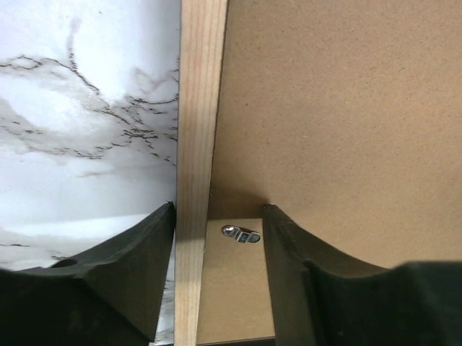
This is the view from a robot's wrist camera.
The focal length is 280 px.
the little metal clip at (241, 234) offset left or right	0.011 metres to the right.
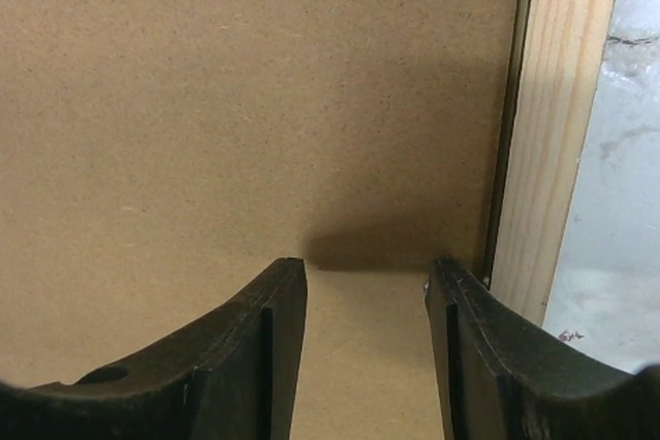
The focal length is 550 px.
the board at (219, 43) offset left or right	0.035 metres to the left.
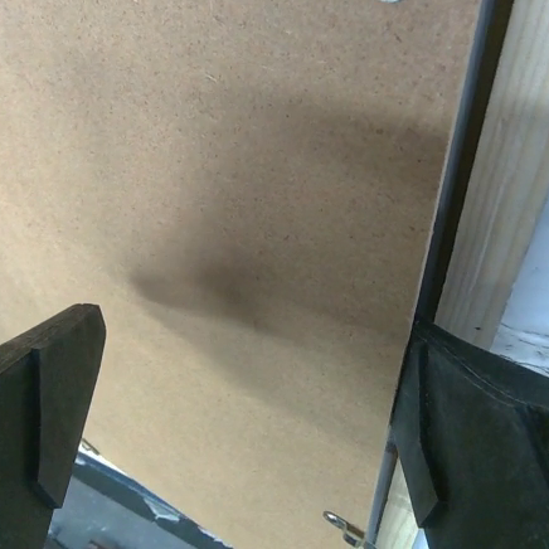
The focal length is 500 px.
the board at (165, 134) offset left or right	0.017 metres to the left.
